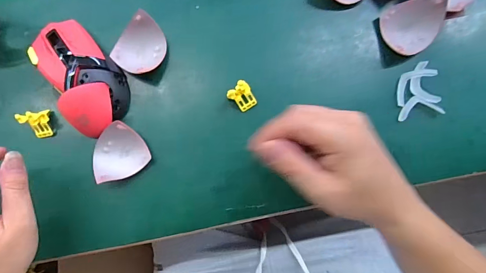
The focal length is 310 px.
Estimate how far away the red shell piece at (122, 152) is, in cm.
33.2
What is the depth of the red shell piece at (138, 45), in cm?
34.1
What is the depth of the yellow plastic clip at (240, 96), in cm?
33.1
